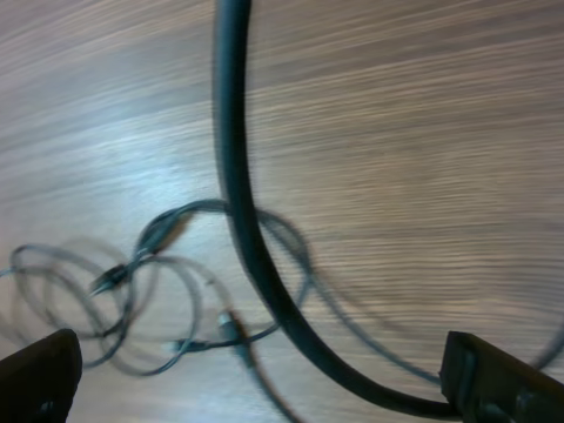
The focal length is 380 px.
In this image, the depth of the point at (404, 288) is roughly 9 inches.
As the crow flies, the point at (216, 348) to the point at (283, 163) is 5 inches.
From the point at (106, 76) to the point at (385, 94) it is 8 inches.
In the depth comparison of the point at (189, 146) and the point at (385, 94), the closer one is the point at (385, 94).
